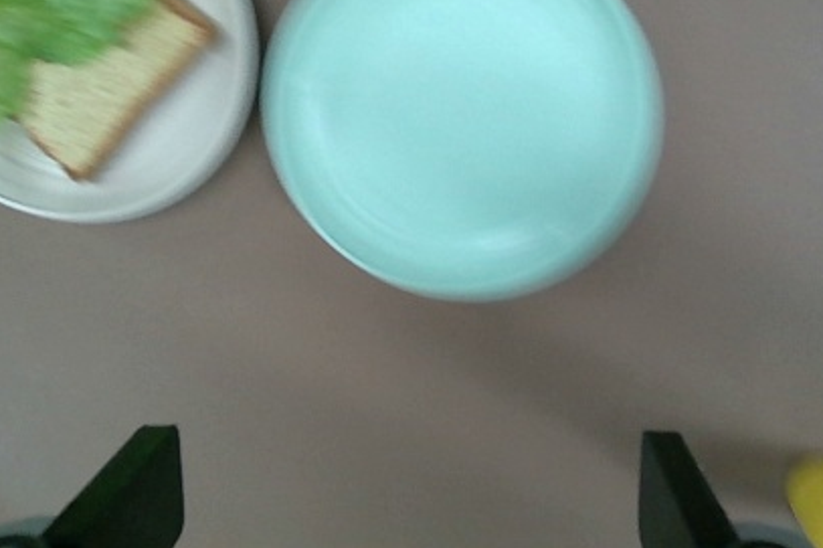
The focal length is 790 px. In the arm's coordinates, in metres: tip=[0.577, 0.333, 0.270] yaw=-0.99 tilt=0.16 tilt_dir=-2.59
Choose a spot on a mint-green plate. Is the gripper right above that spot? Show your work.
Mint-green plate: at (462, 102)
Where the gripper would land: (446, 138)
Error right in the image ≈ 0.009 m
Error up in the image ≈ 0.021 m
Image right, in the arm's axes = (cos(yaw), sin(yaw)) = (cos(-0.99), sin(-0.99)) = (0.549, -0.836)
Image up, in the arm's axes = (-sin(yaw), cos(yaw)) = (0.836, 0.549)
Move = error right · image right + error up · image up = 0.009 · (0.549, -0.836) + 0.021 · (0.836, 0.549) = (0.022, 0.004) m
Target = tip + move = (0.577, 0.333) + (0.022, 0.004) = (0.599, 0.337) m
Length of the move = √(0.022² + 0.004²) = 0.022 m
Lined up (within 0.02 m)? 0.022 ≥ 0.02, so no
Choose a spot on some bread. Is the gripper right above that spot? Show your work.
Bread: at (81, 110)
Where the gripper would land: (446, 138)
Error right in the image ≈ -0.189 m
Error up in the image ≈ 0.022 m
Image right, in the arm's axes = (cos(yaw), sin(yaw)) = (cos(-0.99), sin(-0.99)) = (0.549, -0.836)
Image up, in the arm's axes = (-sin(yaw), cos(yaw)) = (0.836, 0.549)
Move = error right · image right + error up · image up = -0.189 · (0.549, -0.836) + 0.022 · (0.836, 0.549) = (-0.085, 0.170) m
Target = tip + move = (0.577, 0.333) + (-0.085, 0.170) = (0.492, 0.503) m
Length of the move = √((-0.085)² + 0.170²) = 0.190 m
Lined up (within 0.02 m)? 0.190 ≥ 0.02, so no
